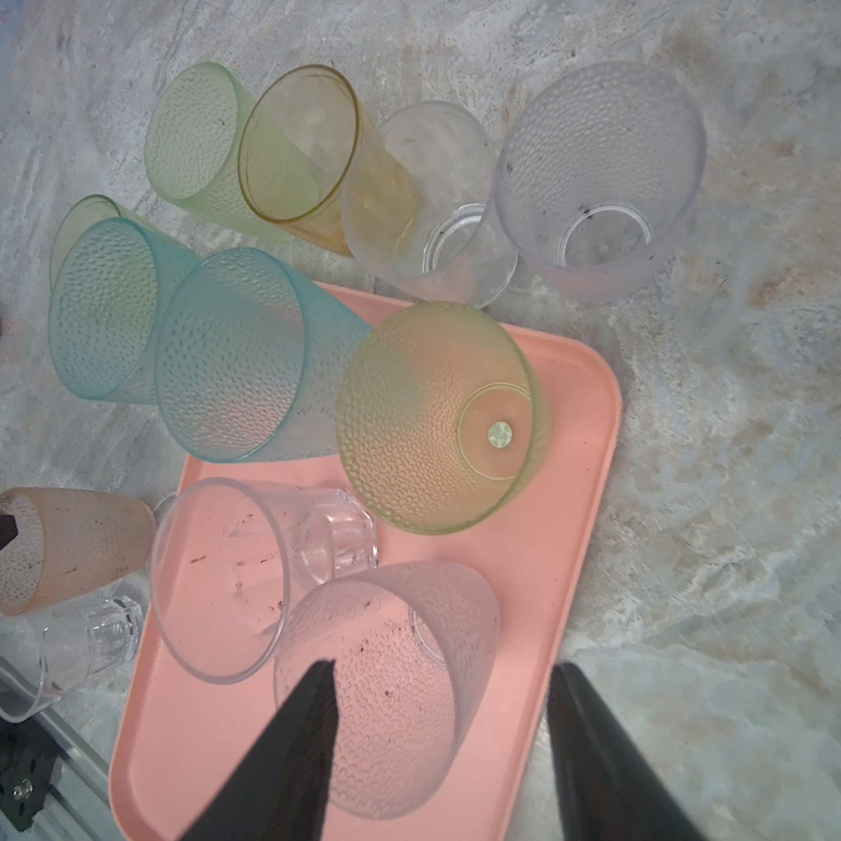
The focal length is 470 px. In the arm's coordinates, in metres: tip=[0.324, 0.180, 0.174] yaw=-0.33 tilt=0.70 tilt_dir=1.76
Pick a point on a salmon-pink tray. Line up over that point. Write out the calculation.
Salmon-pink tray: pixel (191, 728)
Spot straight below the gripper: (558, 564)
Gap right in the picture ≈ -0.255 m
Gap up in the picture ≈ -0.120 m
Picture right, in the arm's axes = (cos(yaw), sin(yaw)) = (cos(-0.33), sin(-0.33)) = (0.946, -0.324)
Picture up, in the arm's axes = (-sin(yaw), cos(yaw)) = (0.324, 0.946)
Move = gap right × picture right + gap up × picture up = -0.255 × (0.946, -0.324) + (-0.120) × (0.324, 0.946) = (-0.280, -0.031) m
Goal = tip + move = (0.324, 0.180) + (-0.280, -0.031) = (0.044, 0.149) m
Distance to move = √((-0.280)² + (-0.031)²) = 0.282 m
Lined up already (within 0.02 m)? 0.282 ≥ 0.02, so no
